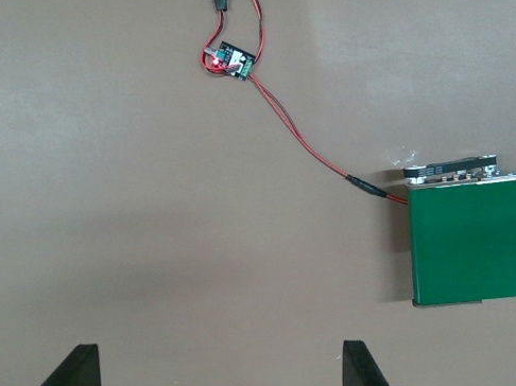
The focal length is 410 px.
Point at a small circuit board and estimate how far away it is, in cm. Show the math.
Position in the image: (230, 56)
Edges: (216, 52), (250, 69)
Size in the image = √((250 - 216)² + (69 - 52)²) = 38 px
True size ≈ 5.0 cm
Distance = focal length × true size / size in the image = 410 × 5.0 / 38 = 53.9 cm
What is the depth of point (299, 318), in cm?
59.8
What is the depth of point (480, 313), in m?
0.583
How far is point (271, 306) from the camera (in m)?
0.598
